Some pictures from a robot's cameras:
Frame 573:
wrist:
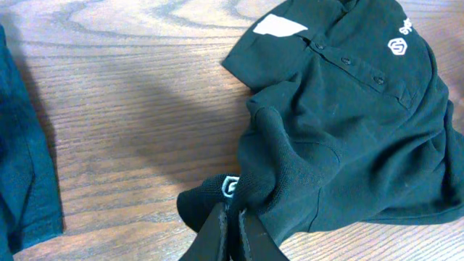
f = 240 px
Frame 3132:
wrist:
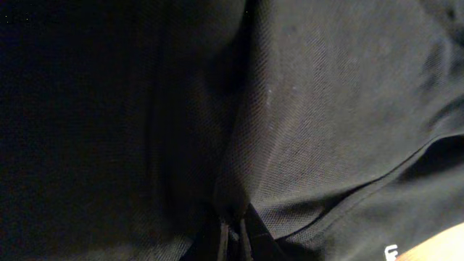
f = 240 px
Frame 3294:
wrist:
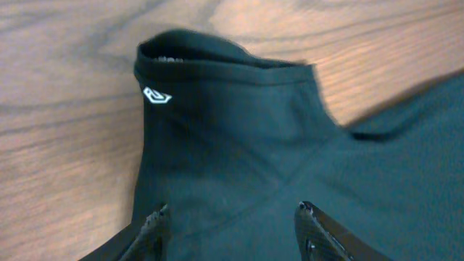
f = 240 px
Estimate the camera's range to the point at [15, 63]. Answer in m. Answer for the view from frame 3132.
0.062
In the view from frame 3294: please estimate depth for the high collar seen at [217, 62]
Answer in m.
0.189
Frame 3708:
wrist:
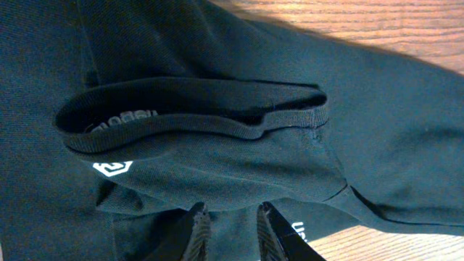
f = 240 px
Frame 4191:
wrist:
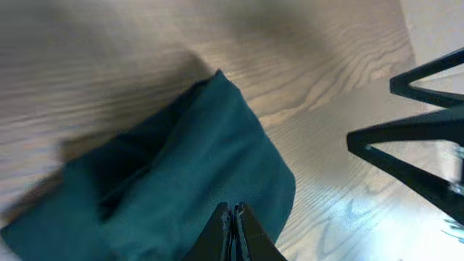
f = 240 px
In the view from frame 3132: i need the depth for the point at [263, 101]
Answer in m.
0.094
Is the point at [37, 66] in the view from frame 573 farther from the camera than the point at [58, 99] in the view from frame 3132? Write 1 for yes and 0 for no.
1
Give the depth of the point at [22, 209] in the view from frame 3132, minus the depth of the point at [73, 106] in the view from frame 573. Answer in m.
-0.162
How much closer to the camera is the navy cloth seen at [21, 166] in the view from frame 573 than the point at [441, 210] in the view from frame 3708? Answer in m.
0.055
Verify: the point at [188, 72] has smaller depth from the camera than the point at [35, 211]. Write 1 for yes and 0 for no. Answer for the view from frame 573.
0
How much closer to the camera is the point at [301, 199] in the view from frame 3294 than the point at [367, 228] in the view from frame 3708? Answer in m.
0.033
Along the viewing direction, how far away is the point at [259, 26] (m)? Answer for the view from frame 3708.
0.163
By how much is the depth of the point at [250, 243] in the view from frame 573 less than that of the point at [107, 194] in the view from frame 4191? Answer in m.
0.113
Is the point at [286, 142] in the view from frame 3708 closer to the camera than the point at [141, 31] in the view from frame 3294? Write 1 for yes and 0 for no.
1
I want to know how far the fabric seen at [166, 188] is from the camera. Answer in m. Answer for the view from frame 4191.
0.172
